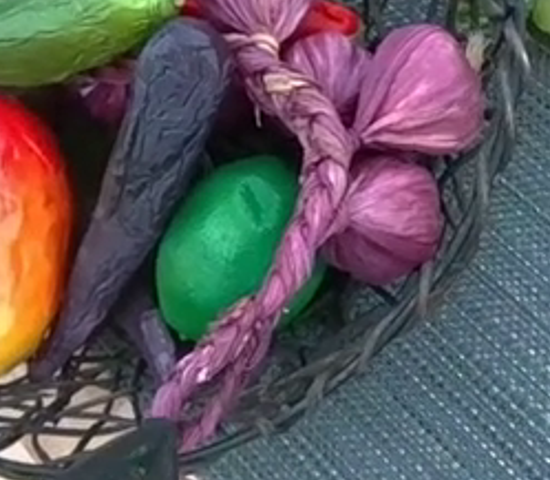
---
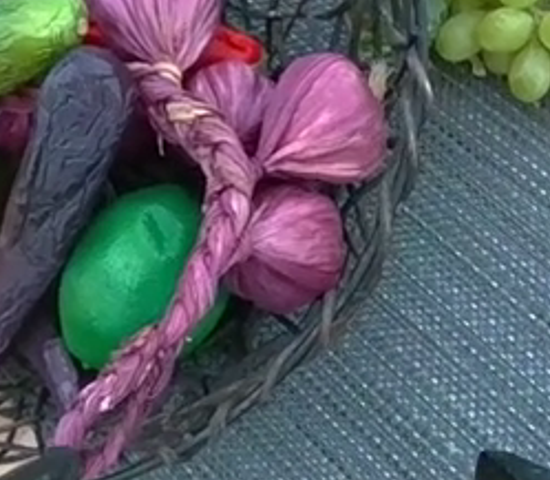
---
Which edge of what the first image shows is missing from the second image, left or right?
Left.
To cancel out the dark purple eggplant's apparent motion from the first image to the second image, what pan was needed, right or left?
Left.
